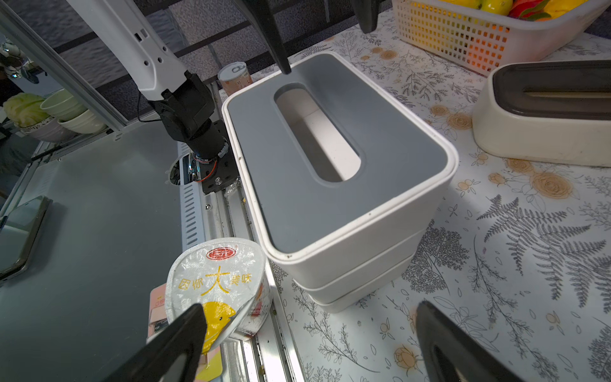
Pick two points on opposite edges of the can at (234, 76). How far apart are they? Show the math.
True size: about 7.5 cm
Edge pixels: (220, 84), (248, 69)
Size in pixels = sqrt((248 - 220)^2 + (84 - 69)^2) = 32 px
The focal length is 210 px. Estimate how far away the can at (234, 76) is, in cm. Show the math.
Depth = focal length * true size / size in pixels = 210 * 7.5 / 32 = 49.2 cm
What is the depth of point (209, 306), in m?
0.189
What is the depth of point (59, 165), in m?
0.589
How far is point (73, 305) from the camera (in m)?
0.337
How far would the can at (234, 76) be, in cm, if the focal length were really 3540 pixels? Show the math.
Depth = focal length * true size / size in pixels = 3540 * 7.5 / 32 = 829.7 cm
